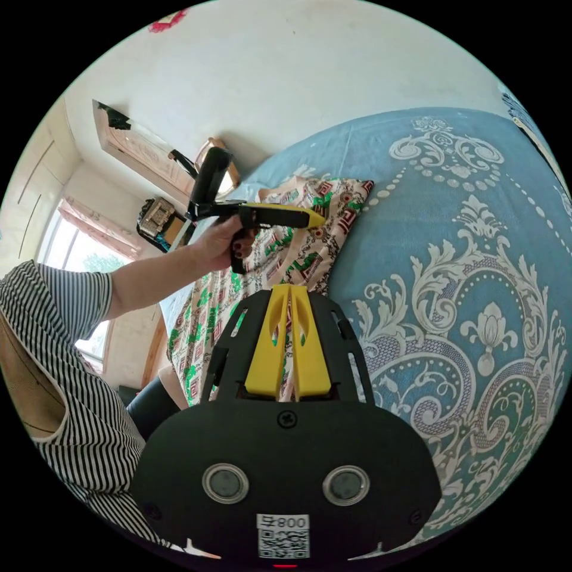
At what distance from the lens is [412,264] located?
14.2 cm

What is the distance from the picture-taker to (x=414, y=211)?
158 millimetres

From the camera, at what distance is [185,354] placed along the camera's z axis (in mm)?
362

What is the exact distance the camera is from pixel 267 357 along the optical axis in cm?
7.0

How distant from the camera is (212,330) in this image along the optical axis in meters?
0.33

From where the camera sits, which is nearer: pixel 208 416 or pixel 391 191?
pixel 208 416

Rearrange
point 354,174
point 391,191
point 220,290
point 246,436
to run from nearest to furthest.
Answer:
point 246,436, point 391,191, point 354,174, point 220,290

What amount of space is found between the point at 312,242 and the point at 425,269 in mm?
156

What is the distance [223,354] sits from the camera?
71 millimetres

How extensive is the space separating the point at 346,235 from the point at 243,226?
14.3 cm

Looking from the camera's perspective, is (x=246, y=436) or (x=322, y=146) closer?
(x=246, y=436)

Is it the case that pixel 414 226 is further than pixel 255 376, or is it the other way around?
pixel 414 226

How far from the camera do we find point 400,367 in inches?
4.56

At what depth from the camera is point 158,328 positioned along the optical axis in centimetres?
273.3

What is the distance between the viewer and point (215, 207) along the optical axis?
0.708ft

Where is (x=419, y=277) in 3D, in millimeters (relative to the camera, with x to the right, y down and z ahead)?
(130, -13, 132)

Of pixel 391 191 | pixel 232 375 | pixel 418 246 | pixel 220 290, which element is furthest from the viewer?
pixel 220 290

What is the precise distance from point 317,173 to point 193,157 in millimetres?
1163

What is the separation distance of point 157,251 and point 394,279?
11.168 ft

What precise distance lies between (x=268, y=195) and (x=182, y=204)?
203.4 cm

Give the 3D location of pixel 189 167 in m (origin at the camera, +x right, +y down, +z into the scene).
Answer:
(-0.778, -0.987, 0.987)

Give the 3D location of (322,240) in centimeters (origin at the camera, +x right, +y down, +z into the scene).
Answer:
(5.1, -7.1, 22.9)

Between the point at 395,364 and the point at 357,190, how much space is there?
247 mm
